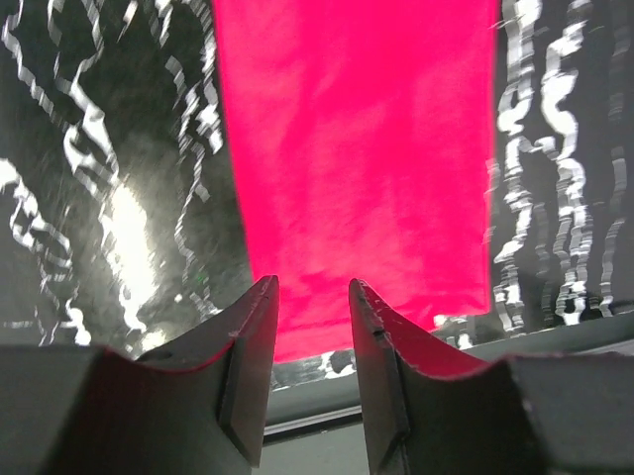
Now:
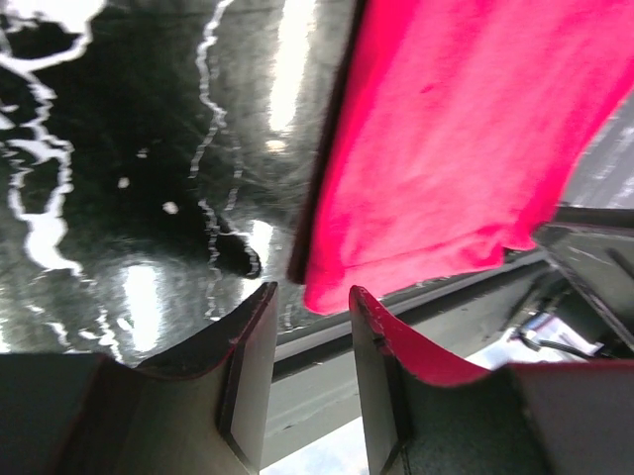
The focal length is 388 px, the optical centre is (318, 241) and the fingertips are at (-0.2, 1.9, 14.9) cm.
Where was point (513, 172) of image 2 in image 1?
[413, 258]
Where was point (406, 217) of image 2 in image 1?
[322, 296]
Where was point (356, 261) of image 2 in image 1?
[290, 325]
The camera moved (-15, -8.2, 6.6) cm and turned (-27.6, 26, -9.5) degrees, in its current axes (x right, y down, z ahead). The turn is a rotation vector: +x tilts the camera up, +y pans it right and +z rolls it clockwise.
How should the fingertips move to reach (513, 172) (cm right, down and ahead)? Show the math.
Same point in image 1: (413, 258)
Lens distortion: small
Without the rotation = (413, 258) rotated by (27.6, -26, 9.5) degrees = (244, 59)
Disparity in x = 244 - 513 = -269 px
Pixels from centre = 244 - 318 = -74 px
Depth = (focal length × move right - pixels from centre × move ahead) / disparity = (388 × (-15) - (-74) × 6.6) / (-269) = (-5820 - (-488.4)) / (-269) = -5331.6 / (-269) = 19.8 cm
Right of the camera ≈ 10.1 cm
Down from the camera ≈ -3.5 cm
Offset = (right, down, depth) - fingertips = (10.1, -3.5, 19.8) - (-0.2, 1.9, 14.9) = (10.3, -5.4, 4.9) cm
If I closed now, would that point be between the fingertips? no
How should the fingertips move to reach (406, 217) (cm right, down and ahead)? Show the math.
Same point in image 1: (322, 296)
Lens distortion: small
Without the rotation = (322, 296) rotated by (27.6, -26, 9.5) degrees = (132, 79)
Disparity in x = 132 - 406 = -274 px
Pixels from centre = 132 - 318 = -186 px
Depth = (focal length × move right - pixels from centre × move ahead) / disparity = (388 × (-15) - (-186) × 6.6) / (-274) = (-5820 - (-1227.6)) / (-274) = -4592.4 / (-274) = 16.8 cm
Right of the camera = (x - centre x) × depth / focal length = (406 - 318) × 16.8 / 388 = 3.8 cm
Down from the camera = (y - centre y) × depth / focal length = (217 - 241) × 16.8 / 388 = -1.0 cm
Offset = (right, down, depth) - fingertips = (3.8, -1.0, 16.8) - (-0.2, 1.9, 14.9) = (4.0, -2.9, 1.9) cm
If I closed now, would that point be between the fingertips? no
